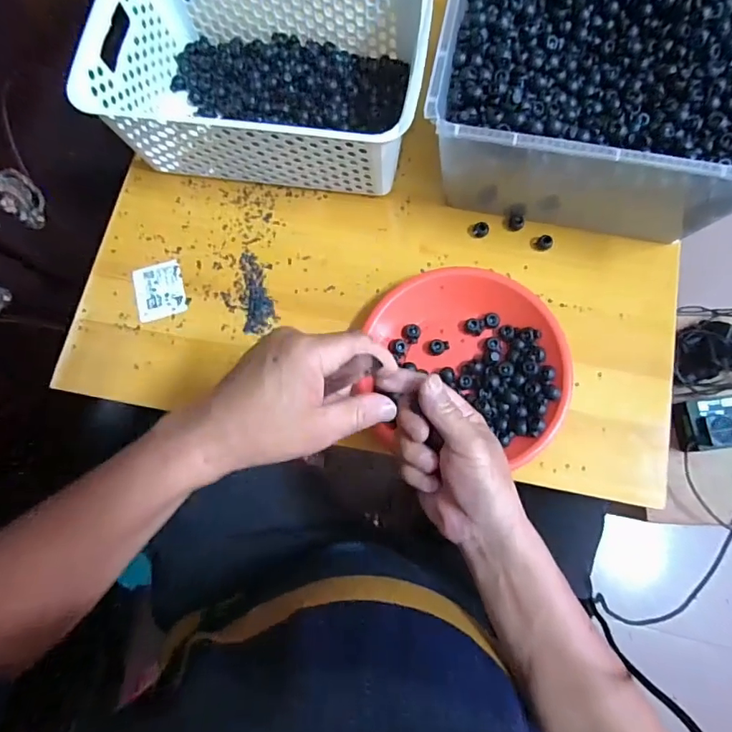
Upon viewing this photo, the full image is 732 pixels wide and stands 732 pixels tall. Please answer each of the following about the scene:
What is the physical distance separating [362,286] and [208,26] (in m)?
0.358

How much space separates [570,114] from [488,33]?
10.3 centimetres

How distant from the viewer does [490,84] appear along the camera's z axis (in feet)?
1.341

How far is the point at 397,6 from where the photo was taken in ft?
1.567

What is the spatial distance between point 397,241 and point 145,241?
270mm

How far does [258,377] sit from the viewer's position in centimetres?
29.5

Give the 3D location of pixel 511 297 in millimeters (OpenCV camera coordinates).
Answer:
(141, -67, 451)

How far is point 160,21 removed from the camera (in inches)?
20.36

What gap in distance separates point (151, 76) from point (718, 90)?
0.563 m

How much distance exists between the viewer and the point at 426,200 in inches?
19.82

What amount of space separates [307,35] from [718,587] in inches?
57.13

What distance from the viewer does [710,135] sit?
0.391 m

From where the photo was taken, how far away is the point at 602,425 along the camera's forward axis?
44.5cm

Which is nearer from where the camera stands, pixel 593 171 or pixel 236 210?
pixel 593 171

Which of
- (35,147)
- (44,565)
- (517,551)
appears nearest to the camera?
(44,565)

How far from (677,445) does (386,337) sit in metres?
0.492

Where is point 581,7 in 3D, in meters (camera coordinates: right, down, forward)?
(0.201, -0.334, 0.426)

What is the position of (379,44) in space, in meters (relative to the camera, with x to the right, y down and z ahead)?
(0.016, -0.361, 0.521)

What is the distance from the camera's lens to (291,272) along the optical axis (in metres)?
0.498

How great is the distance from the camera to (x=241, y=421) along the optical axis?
0.293 metres

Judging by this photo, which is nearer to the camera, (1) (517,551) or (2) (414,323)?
(1) (517,551)

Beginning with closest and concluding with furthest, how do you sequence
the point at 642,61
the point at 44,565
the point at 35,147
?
1. the point at 44,565
2. the point at 642,61
3. the point at 35,147

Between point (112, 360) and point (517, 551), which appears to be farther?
point (112, 360)
